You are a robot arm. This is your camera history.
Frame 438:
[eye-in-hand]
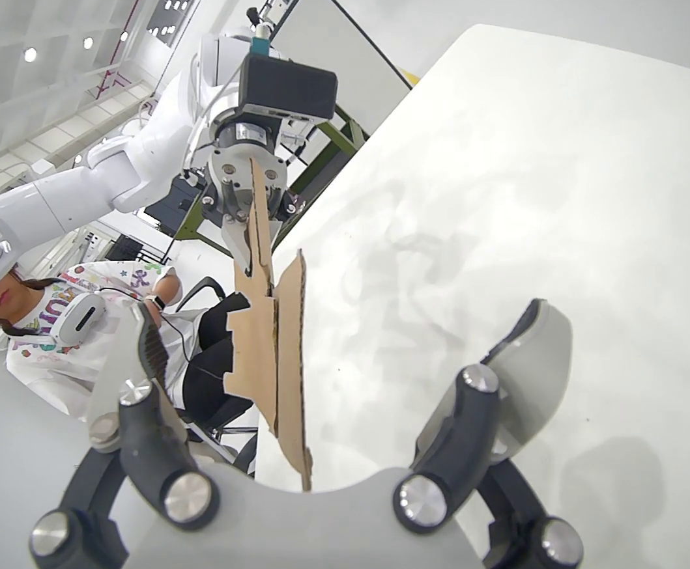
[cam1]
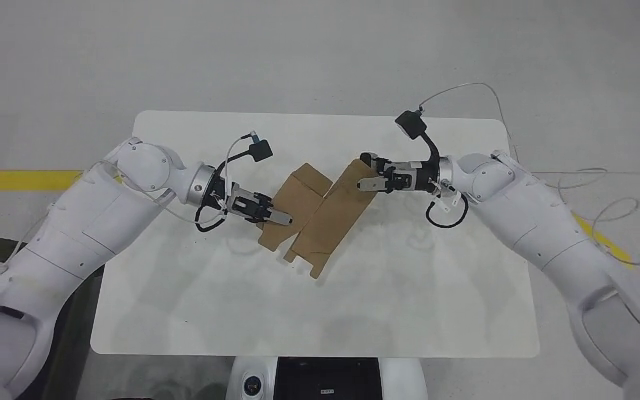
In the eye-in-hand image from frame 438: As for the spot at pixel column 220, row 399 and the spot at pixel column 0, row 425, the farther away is the spot at pixel column 220, row 399.
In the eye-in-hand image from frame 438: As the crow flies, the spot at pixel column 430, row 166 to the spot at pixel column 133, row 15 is 7428 mm.
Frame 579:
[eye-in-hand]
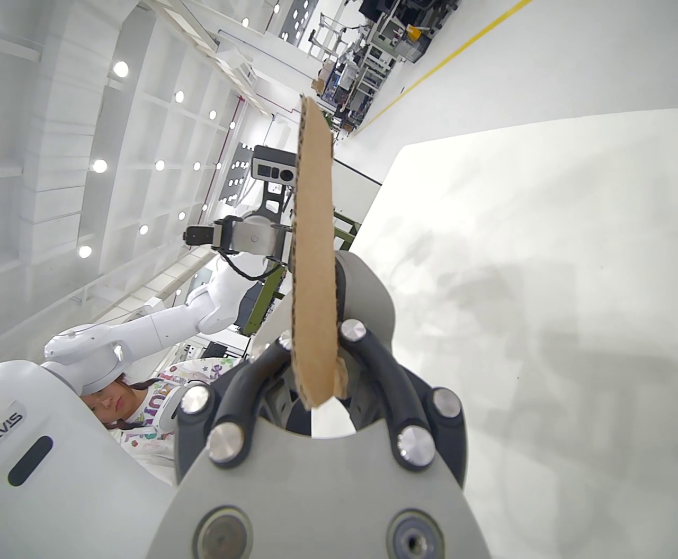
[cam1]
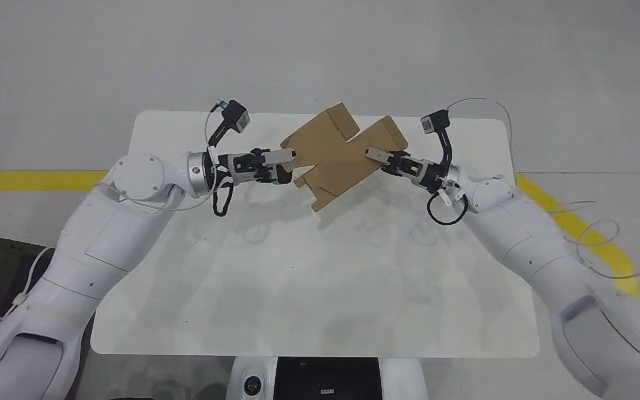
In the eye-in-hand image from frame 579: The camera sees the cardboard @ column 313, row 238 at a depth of 86 mm.
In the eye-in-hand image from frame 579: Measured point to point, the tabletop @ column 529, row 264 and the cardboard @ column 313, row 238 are 210 mm apart.
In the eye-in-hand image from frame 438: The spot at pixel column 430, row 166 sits 420 mm from the camera.
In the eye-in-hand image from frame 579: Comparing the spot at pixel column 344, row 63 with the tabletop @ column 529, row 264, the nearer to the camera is the tabletop @ column 529, row 264.
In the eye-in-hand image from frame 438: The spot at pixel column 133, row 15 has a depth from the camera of 4802 mm.
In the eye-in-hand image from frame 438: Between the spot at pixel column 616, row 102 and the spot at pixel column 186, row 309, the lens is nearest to the spot at pixel column 616, row 102.
